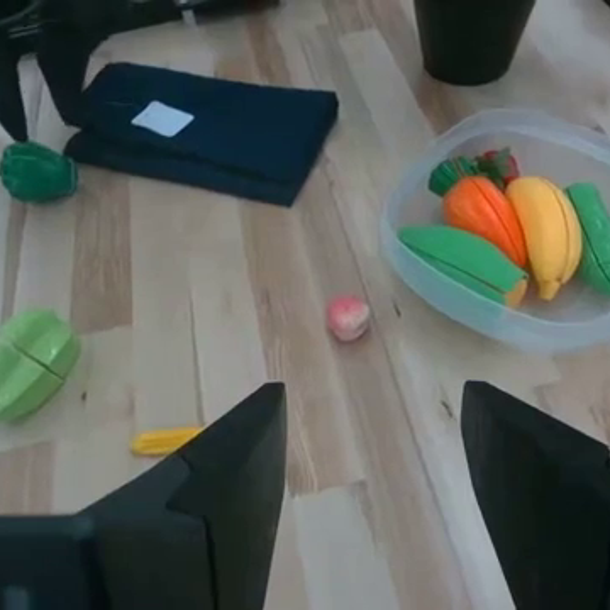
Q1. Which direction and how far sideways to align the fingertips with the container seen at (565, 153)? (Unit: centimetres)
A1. right by 16.1

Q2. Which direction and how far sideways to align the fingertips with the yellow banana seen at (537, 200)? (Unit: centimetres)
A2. right by 12.8

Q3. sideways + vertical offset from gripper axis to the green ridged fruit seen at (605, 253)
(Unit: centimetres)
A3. right by 16.4 / down by 3.2

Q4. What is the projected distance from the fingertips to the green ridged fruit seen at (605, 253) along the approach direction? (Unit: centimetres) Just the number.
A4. 23.8

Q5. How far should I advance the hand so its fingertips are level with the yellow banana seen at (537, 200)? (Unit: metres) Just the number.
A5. 0.268

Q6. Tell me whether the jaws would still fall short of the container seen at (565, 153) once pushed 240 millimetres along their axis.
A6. yes

